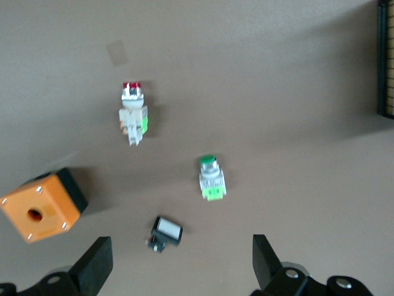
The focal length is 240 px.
Is the gripper lined up with the small black switch at 164,232 to within 5 centimetres?
Nope
Is it a move to the right to line the TCP up with the orange box at 39,206?
Nope
The orange box at 39,206: still ahead of the fingertips after they advance 10 centimetres in the direction they face?
Yep
